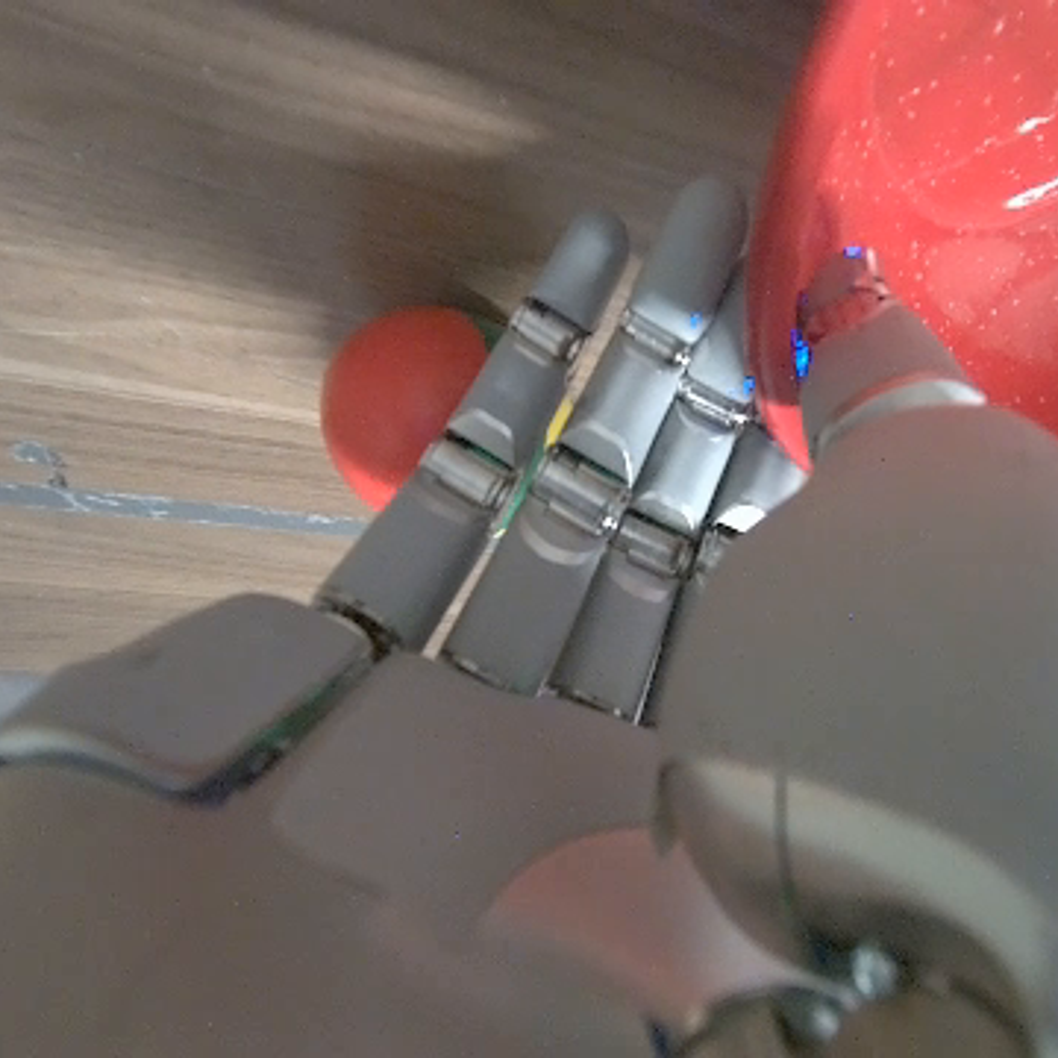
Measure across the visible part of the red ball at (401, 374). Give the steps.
Physical span ≈ 4.5 cm
Endpoints: (335, 465), (450, 309)
Span in the image = √((450 - 335)² + (465 - 309)²) = 194 px
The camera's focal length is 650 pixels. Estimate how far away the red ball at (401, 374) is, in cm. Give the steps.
Depth = focal length · physical span / span in the image = 650 · 4.5 / 194 = 15.1 cm
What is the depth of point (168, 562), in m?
0.30
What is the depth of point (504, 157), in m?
0.14
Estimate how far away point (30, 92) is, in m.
0.13
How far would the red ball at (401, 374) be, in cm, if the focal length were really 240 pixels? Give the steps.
Depth = focal length · physical span / span in the image = 240 · 4.5 / 194 = 5.6 cm
